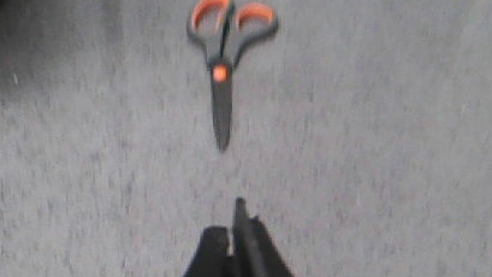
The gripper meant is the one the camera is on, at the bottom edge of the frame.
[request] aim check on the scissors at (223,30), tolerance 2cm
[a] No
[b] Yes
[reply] [a]
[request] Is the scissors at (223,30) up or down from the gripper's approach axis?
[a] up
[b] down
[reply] [b]
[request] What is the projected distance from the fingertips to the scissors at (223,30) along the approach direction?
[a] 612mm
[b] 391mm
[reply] [b]
